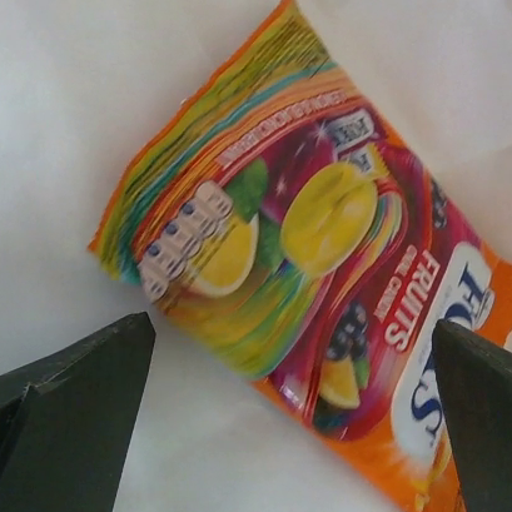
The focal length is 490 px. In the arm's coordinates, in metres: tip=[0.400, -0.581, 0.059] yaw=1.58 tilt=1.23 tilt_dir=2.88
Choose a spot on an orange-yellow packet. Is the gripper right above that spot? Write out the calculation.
Orange-yellow packet: at (278, 220)
Where the gripper would land: (282, 329)
Gap right in the image ≈ -0.005 m
Gap up in the image ≈ 0.034 m
Image right, in the arm's axes = (cos(yaw), sin(yaw)) = (cos(1.58), sin(1.58)) = (-0.009, 1.000)
Image up, in the arm's axes = (-sin(yaw), cos(yaw)) = (-1.000, -0.009)
Move = gap right · image right + gap up · image up = -0.005 · (-0.009, 1.000) + 0.034 · (-1.000, -0.009) = (-0.034, -0.005) m
Target = tip + move = (0.400, -0.581) + (-0.034, -0.005) = (0.366, -0.586) m
Distance to move = √((-0.034)² + (-0.005)²) = 0.034 m
Lined up (within 0.02 m)? 0.034 ≥ 0.02, so no
